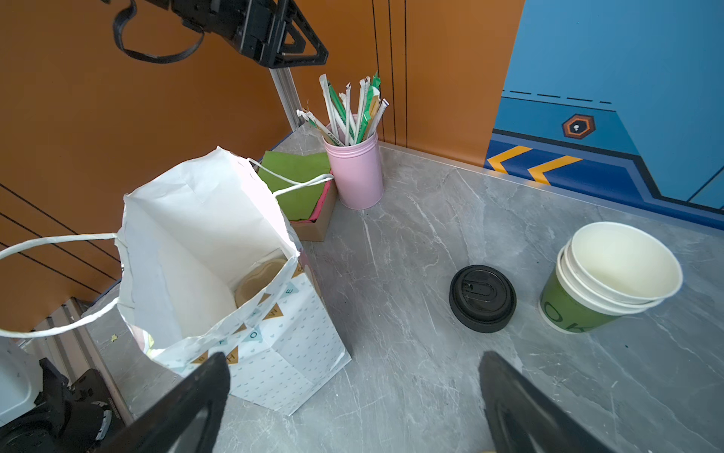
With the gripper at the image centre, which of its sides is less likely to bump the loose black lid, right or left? Left
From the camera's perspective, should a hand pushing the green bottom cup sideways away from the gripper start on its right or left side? Left
